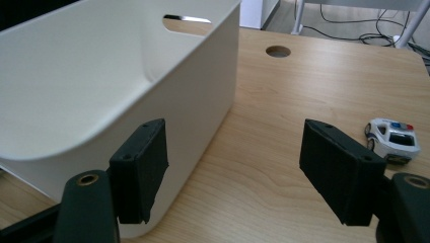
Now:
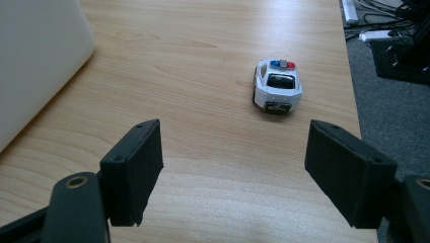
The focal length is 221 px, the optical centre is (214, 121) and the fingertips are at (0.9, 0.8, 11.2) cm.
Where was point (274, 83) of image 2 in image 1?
[396, 140]
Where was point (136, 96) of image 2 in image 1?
[272, 138]
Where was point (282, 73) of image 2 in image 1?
[402, 133]
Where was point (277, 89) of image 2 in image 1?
[398, 145]
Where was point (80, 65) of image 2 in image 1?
[227, 110]
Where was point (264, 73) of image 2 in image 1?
[384, 131]
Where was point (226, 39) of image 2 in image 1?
[332, 97]
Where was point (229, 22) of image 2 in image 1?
[331, 83]
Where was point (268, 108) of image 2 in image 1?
[388, 159]
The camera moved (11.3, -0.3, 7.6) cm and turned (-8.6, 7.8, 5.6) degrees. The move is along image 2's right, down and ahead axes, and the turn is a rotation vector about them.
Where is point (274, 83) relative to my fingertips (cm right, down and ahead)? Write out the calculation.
Match in image 1: (396, 140)
Lens distortion: small
Corrected for the turn = (396, 140) rotated by (8.6, -7.8, -5.6) degrees = (350, 92)
Parallax in x = 350 - 274 = 76 px
Pixels from centre = 350 - 214 = 136 px
Depth = (focal length * move right - pixels from centre * move ahead) / parallax = (221 * 11.3 - 136 * 7.6) / 76 = (2497.3 - 1033.6) / 76 = 1463.7 / 76 = 19.3 cm
Right of the camera = (x - centre x) * depth / focal length = (274 - 214) * 19.3 / 221 = 5.2 cm
Down from the camera = (y - centre y) * depth / focal length = (83 - 121) * 19.3 / 221 = -3.3 cm
From the fingertips = (right, down, depth) - fingertips = (5.2, -3.3, 19.3) - (0.9, 0.8, 11.2) = (4.3, -4.1, 8.1) cm
Is that point where the fingertips would close? no
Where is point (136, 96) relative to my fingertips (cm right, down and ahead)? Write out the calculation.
Match in image 1: (272, 138)
Lens distortion: small
Corrected for the turn = (272, 138) rotated by (8.6, -7.8, -5.6) degrees = (241, 101)
Parallax in x = 241 - 136 = 105 px
Pixels from centre = 241 - 214 = 27 px
Depth = (focal length * move right - pixels from centre * move ahead) / parallax = (221 * 11.3 - 27 * 7.6) / 105 = (2497.3 - 205.2) / 105 = 2292.1 / 105 = 21.8 cm
Right of the camera = (x - centre x) * depth / focal length = (136 - 214) * 21.8 / 221 = -7.7 cm
Down from the camera = (y - centre y) * depth / focal length = (96 - 121) * 21.8 / 221 = -2.5 cm
From the fingertips = (right, down, depth) - fingertips = (-7.7, -2.5, 21.8) - (0.9, 0.8, 11.2) = (-8.6, -3.3, 10.6) cm
Is that point where the fingertips would close? no
